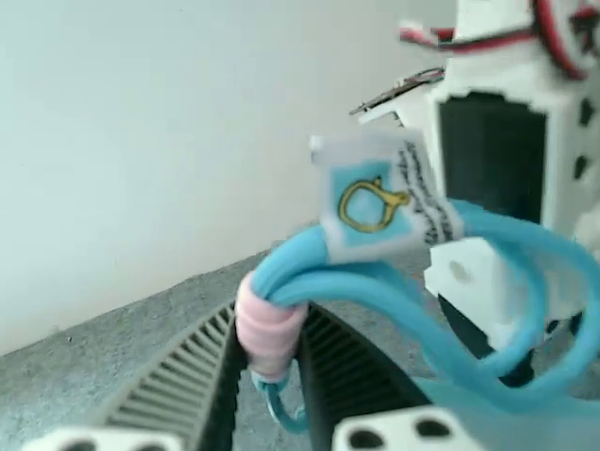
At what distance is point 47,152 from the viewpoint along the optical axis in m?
0.420

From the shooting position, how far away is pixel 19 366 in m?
0.450

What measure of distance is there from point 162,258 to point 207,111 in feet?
0.571

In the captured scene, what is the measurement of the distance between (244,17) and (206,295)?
26.8 centimetres

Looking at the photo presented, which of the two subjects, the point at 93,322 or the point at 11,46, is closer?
the point at 11,46

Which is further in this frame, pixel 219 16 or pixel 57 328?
pixel 57 328

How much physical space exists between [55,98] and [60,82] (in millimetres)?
16

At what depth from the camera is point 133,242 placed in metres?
0.473

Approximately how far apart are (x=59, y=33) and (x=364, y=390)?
1.368 feet

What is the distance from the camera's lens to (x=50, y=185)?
43.3 cm

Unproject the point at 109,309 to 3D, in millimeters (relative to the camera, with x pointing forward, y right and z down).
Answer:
(498, -221, 97)

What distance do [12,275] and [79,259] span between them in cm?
7.2

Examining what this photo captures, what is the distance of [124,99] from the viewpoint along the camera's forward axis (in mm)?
408

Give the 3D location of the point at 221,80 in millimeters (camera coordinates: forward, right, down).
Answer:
(414, -76, -140)

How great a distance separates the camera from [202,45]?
398mm

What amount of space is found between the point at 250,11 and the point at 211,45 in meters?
0.046

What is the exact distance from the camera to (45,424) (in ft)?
1.197

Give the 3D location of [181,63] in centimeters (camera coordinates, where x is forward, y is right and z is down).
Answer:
(40.2, -11.0, -15.1)

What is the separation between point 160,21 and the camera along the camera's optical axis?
38.4cm

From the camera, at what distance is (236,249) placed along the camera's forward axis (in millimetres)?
492
